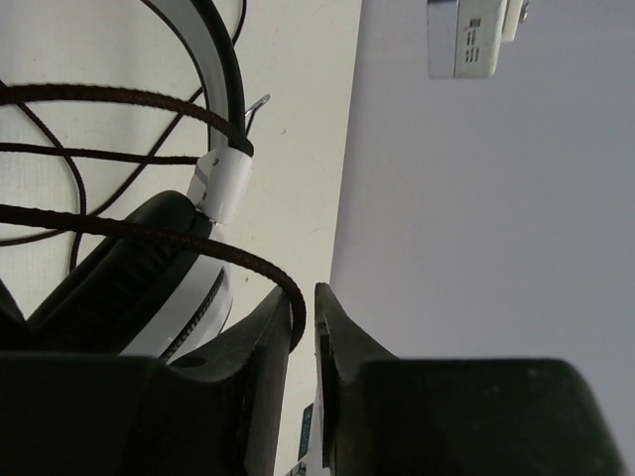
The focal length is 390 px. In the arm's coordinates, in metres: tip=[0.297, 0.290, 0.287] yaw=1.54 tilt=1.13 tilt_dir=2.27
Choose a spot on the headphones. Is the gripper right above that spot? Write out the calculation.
Headphones: pixel (153, 299)
Going straight down, the gripper lands at: (6, 218)
Offset right in the image ≈ -0.044 m (measured parallel to the ground, though from here the point appears right of the landing spot)
Offset up in the image ≈ 0.004 m
Image right, in the arm's axes = (cos(yaw), sin(yaw)) = (cos(1.54), sin(1.54)) = (0.031, 1.000)
Image up, in the arm's axes = (-sin(yaw), cos(yaw)) = (-1.000, 0.031)
Move = offset right · image right + offset up · image up = -0.044 · (0.031, 1.000) + 0.004 · (-1.000, 0.031) = (-0.005, -0.044) m
New position = tip + move = (0.297, 0.290) + (-0.005, -0.044) = (0.292, 0.246) m
Length of the move = √((-0.005)² + (-0.044)²) = 0.044 m
Lined up (within 0.02 m)? 0.044 ≥ 0.02, so no
